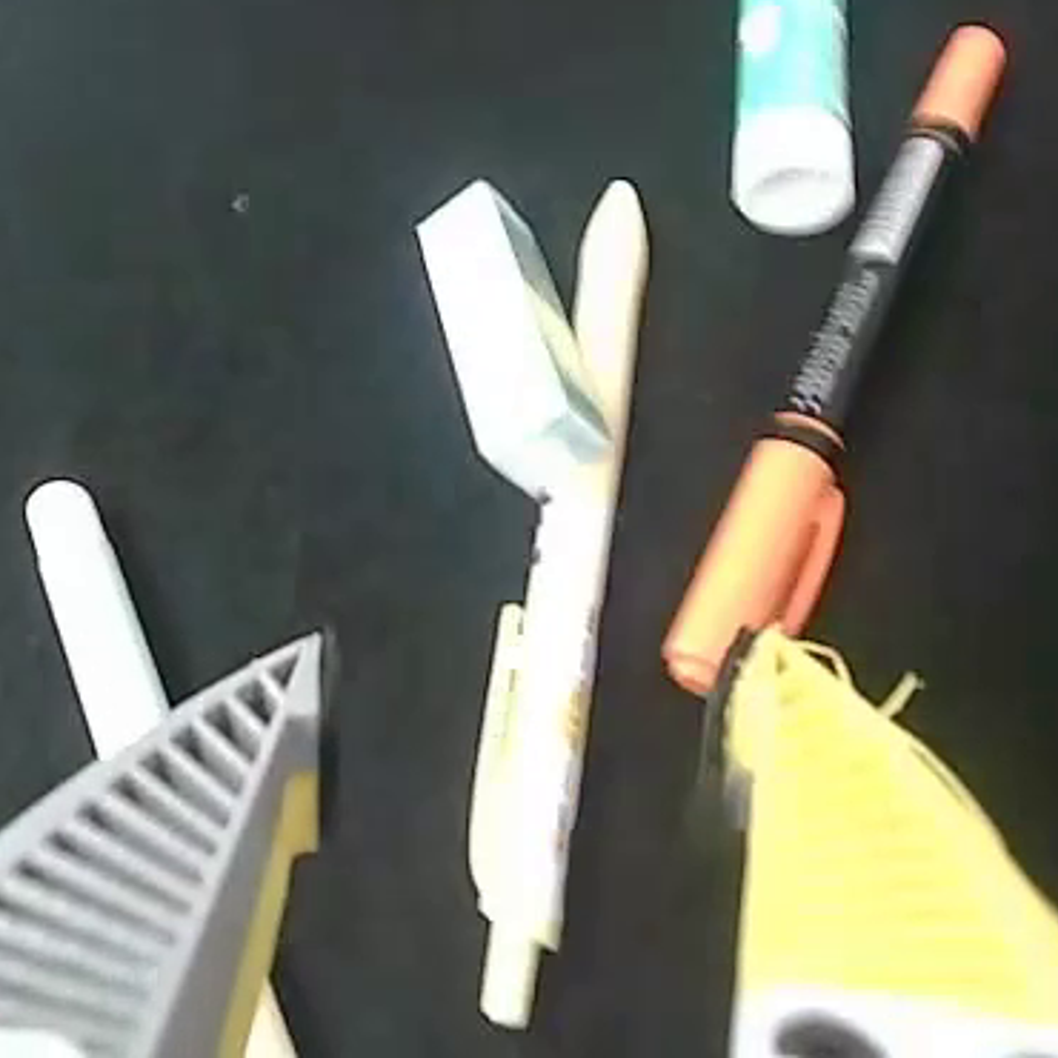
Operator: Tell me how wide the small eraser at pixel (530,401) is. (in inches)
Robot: 0.9 in.
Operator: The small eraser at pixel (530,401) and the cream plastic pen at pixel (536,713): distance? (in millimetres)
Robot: 50 mm.
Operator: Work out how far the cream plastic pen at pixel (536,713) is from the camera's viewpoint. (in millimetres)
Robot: 193 mm.
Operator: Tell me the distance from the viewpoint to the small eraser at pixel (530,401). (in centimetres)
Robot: 21.3 cm.
